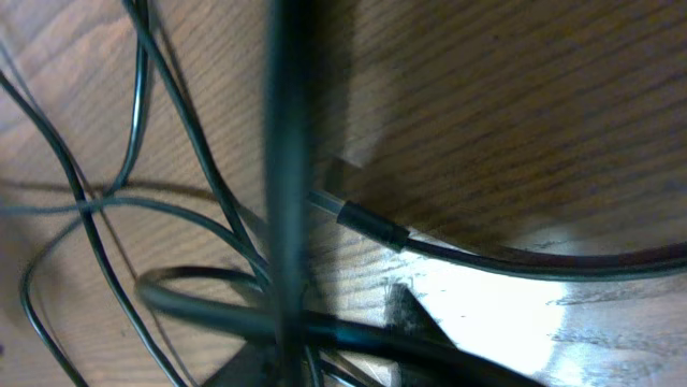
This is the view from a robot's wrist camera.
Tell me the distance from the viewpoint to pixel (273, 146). 0.130 m
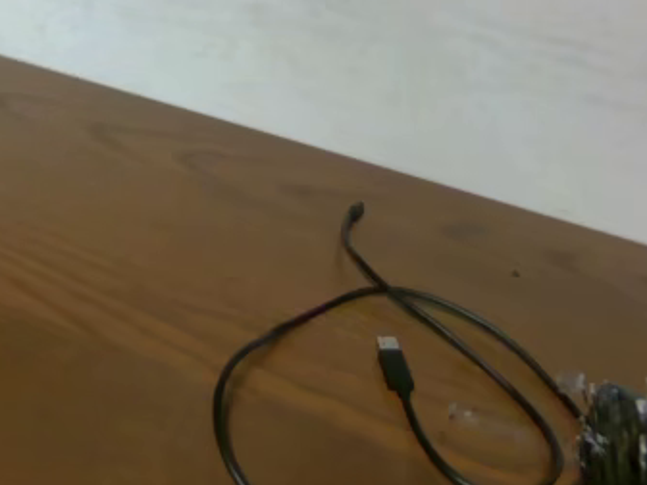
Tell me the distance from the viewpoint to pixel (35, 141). 0.508 m
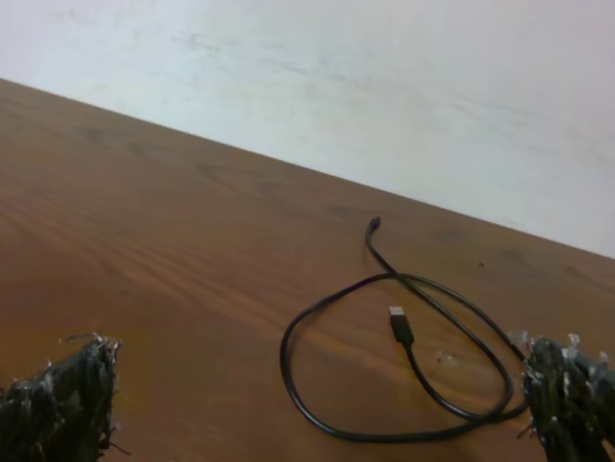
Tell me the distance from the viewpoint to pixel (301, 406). 0.279 m
